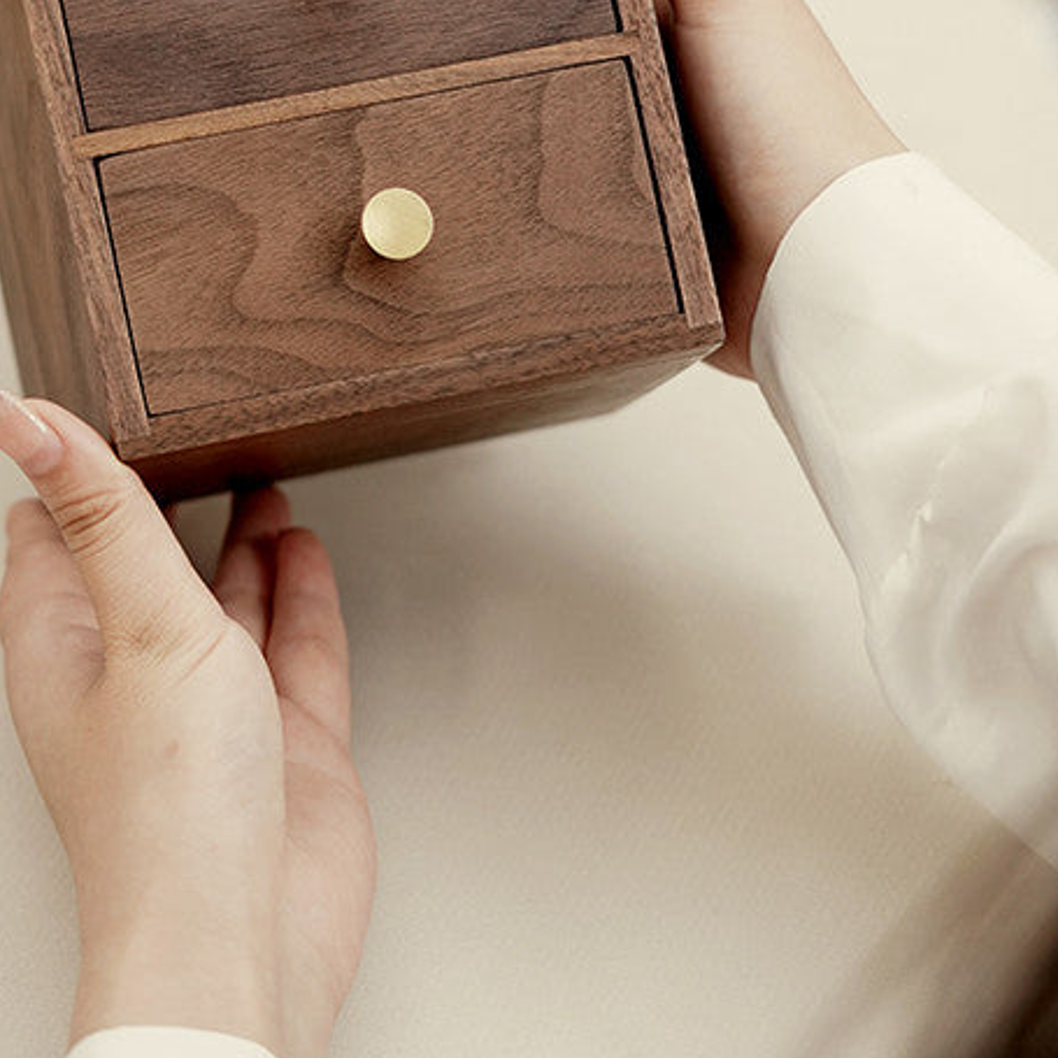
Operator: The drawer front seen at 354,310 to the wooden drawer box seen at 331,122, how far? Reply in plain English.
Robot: The 3D distance between the drawer front seen at 354,310 and the wooden drawer box seen at 331,122 comes to 4 centimetres.
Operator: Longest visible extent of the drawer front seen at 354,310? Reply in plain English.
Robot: Measured along its longest side, the drawer front seen at 354,310 is about 10 centimetres.
